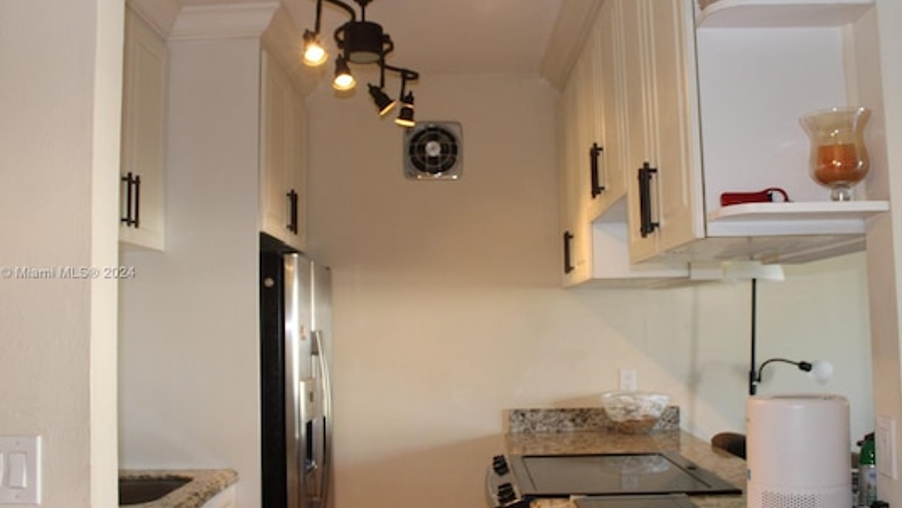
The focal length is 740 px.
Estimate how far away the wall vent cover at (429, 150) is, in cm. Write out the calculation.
Edge pixels: (403, 150), (462, 150)
Real size ≈ 27.9 cm
Apparent size = 462 - 403 = 59 px
Depth = focal length * real size / apparent size = 740 * 27.9 / 59 = 349.9 cm
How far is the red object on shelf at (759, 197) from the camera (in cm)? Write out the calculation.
Edge pixels: (719, 199), (788, 194)
Real size ≈ 13.5 cm
Apparent size = sqrt((788 - 719)^2 + (199 - 194)^2) = 69 px
Depth = focal length * real size / apparent size = 740 * 13.5 / 69 = 144.8 cm
